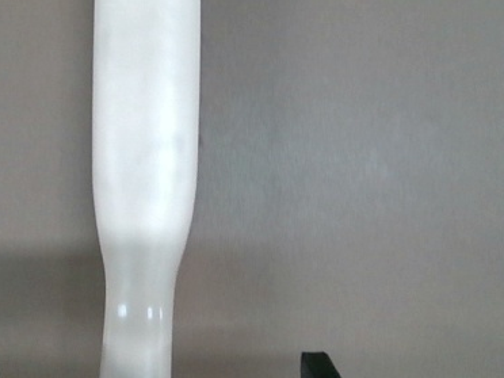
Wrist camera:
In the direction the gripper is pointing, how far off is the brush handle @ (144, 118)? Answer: approx. 2.3cm
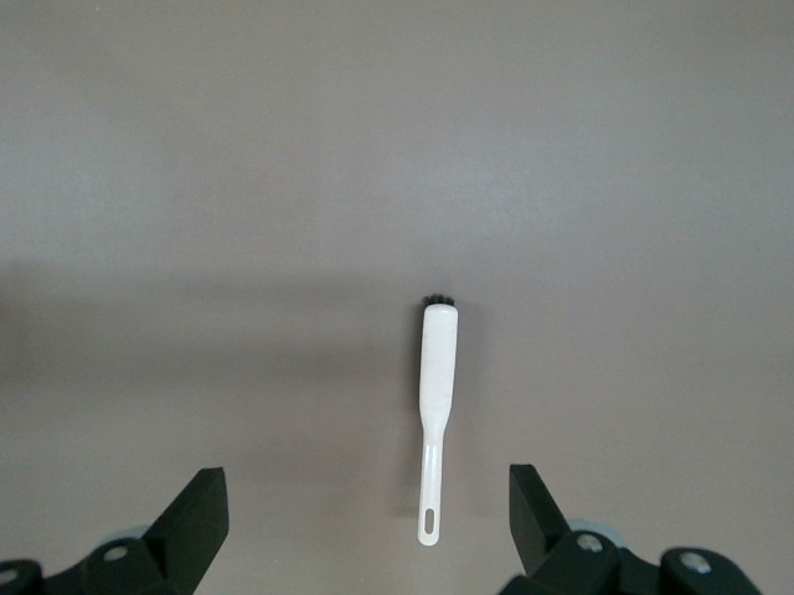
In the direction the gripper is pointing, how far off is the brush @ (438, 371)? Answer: approx. 37.8cm
